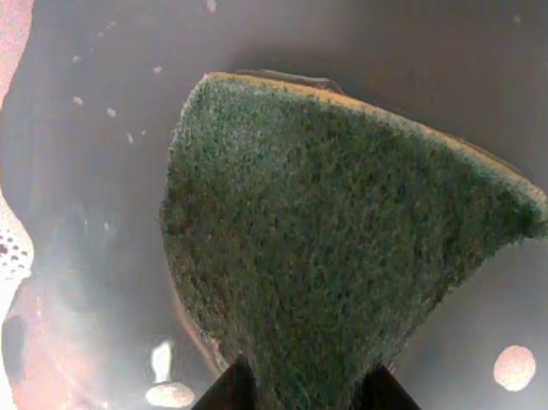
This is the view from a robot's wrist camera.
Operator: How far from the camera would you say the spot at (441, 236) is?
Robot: around 0.080 meters
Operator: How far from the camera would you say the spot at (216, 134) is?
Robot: around 0.087 meters
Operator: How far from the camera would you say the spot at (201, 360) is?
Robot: around 0.103 meters
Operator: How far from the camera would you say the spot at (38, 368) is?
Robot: around 0.104 meters
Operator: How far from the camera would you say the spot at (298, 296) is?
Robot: around 0.081 meters
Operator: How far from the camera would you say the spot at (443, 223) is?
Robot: around 0.080 meters
